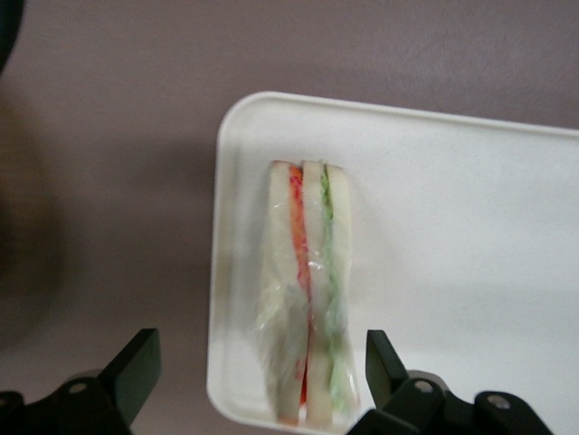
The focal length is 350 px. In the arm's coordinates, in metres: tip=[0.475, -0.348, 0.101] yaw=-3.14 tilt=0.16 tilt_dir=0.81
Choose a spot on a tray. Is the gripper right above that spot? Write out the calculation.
Tray: pixel (453, 236)
Where the gripper would land: (274, 305)
Offset right in the picture ≈ 0.114 m
Offset up in the picture ≈ 0.018 m
Picture right, in the arm's axes = (cos(yaw), sin(yaw)) = (cos(-3.14), sin(-3.14)) = (-1.000, -0.002)
Picture up, in the arm's axes = (-sin(yaw), cos(yaw)) = (0.002, -1.000)
Move = offset right * picture right + offset up * picture up = 0.114 * (-1.000, -0.002) + 0.018 * (0.002, -1.000) = (-0.114, -0.018) m
New position = tip + move = (0.475, -0.348) + (-0.114, -0.018) = (0.361, -0.366) m
Distance to move = sqrt((-0.114)^2 + (-0.018)^2) = 0.115 m
Lined up (within 0.02 m)? 0.115 >= 0.02, so no
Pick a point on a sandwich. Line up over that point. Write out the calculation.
Sandwich: pixel (308, 291)
Where the gripper would land: (274, 305)
Offset right in the picture ≈ 0.018 m
Offset up in the picture ≈ 0.007 m
Picture right, in the arm's axes = (cos(yaw), sin(yaw)) = (cos(-3.14), sin(-3.14)) = (-1.000, -0.002)
Picture up, in the arm's axes = (-sin(yaw), cos(yaw)) = (0.002, -1.000)
Move = offset right * picture right + offset up * picture up = 0.018 * (-1.000, -0.002) + 0.007 * (0.002, -1.000) = (-0.018, -0.007) m
New position = tip + move = (0.475, -0.348) + (-0.018, -0.007) = (0.457, -0.355) m
Distance to move = sqrt((-0.018)^2 + (-0.007)^2) = 0.019 m
Already lined up (within 0.02 m)? 0.019 < 0.02, so yes
